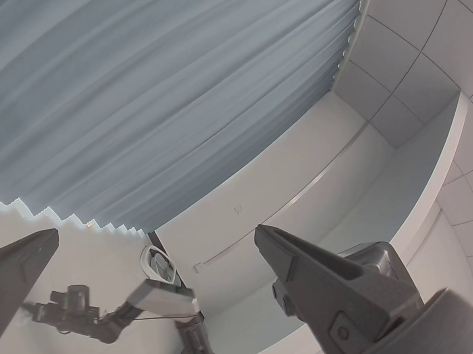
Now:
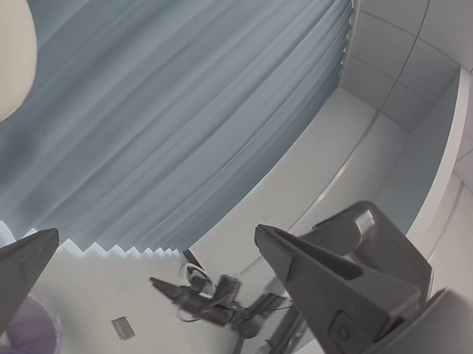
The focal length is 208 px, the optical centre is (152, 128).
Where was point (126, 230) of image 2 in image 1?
[85, 198]
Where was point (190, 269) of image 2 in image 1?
[153, 252]
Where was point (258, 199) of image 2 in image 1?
[232, 190]
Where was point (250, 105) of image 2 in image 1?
[238, 80]
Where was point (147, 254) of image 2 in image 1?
[108, 230]
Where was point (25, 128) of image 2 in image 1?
out of view
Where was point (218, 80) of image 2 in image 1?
[205, 40]
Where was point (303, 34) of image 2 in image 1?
[305, 18]
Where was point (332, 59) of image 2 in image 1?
[329, 58]
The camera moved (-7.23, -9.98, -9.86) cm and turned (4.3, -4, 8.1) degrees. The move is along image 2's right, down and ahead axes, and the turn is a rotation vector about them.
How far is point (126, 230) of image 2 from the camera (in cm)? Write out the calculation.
Same point in image 1: (85, 198)
Lens distortion: too large to triangulate
Depth by eye ≈ 115.7 cm
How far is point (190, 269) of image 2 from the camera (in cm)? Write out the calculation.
Same point in image 1: (153, 252)
Lens distortion: too large to triangulate
Depth by eye ≈ 177.3 cm
